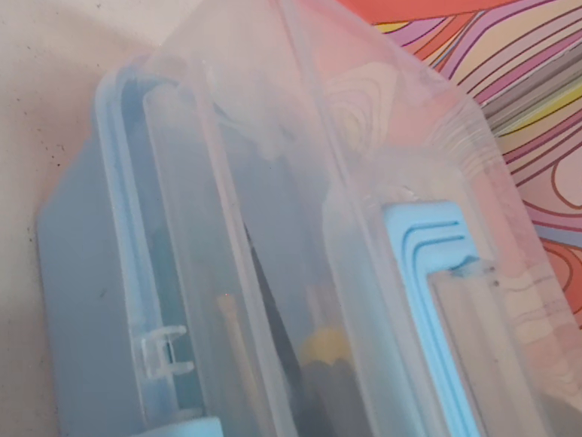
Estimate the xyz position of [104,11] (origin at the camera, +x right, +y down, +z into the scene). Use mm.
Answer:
(-106, -107, 281)

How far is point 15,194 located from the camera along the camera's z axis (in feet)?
0.614

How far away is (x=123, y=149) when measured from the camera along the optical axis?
14.1 cm

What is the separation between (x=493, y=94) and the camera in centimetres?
79.9

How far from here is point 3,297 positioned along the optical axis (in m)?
0.165

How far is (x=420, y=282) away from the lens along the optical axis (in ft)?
0.414

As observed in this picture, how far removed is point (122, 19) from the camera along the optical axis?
0.955 feet

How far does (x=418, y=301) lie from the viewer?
122mm

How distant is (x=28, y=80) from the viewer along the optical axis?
21.8 centimetres

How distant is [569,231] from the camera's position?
0.725 metres
